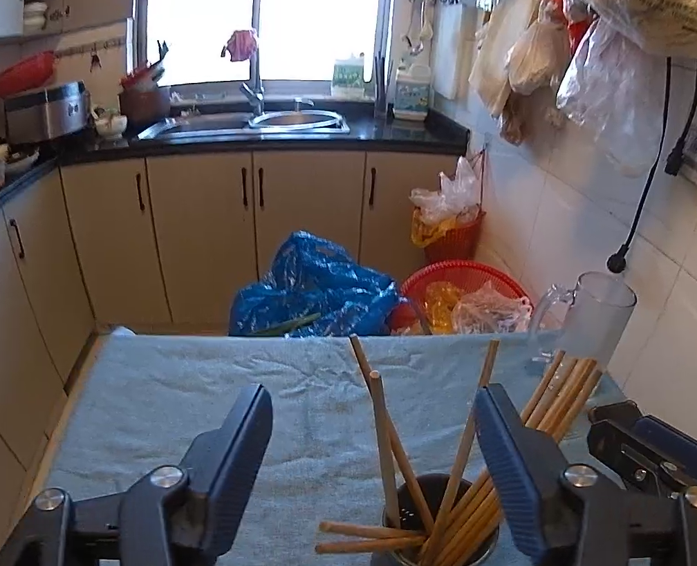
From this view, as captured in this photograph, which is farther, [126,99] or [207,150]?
[126,99]

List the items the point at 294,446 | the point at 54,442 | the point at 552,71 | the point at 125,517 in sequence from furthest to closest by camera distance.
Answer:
the point at 54,442 > the point at 552,71 > the point at 294,446 > the point at 125,517

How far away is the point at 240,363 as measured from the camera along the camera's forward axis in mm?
518

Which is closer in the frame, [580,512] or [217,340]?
[580,512]

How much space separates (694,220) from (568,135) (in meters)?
0.390

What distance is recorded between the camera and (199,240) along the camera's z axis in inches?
56.15

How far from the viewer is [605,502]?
7.1 centimetres

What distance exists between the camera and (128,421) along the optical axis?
1.369 ft

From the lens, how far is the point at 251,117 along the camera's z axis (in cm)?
155.2

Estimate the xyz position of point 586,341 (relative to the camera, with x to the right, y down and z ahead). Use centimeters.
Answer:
(28.5, 7.1, 45.2)

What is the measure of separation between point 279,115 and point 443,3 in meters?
0.793

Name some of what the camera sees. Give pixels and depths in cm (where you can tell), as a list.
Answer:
- dark grey utensil cup [434, 565]
- blue bag [317, 292]: 88.7 cm
- red basket [469, 292]: 99.0 cm

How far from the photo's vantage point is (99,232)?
4.468 feet

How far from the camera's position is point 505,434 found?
0.338 ft

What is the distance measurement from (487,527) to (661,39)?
0.591 meters

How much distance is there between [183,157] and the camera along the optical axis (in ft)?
4.186

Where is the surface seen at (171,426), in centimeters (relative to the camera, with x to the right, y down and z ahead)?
(-19.7, 15.7, 42.2)

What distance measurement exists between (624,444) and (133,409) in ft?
1.554
